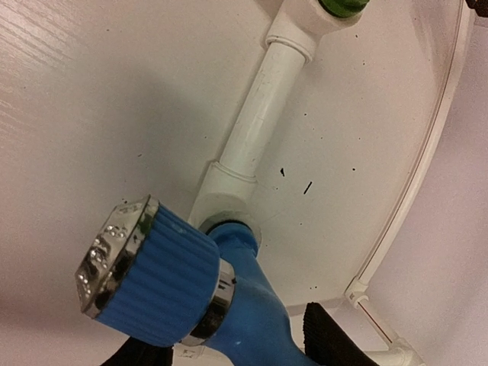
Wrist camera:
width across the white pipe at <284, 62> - 2 centimetres
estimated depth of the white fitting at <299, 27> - 14 centimetres
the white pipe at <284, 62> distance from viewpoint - 15 centimetres
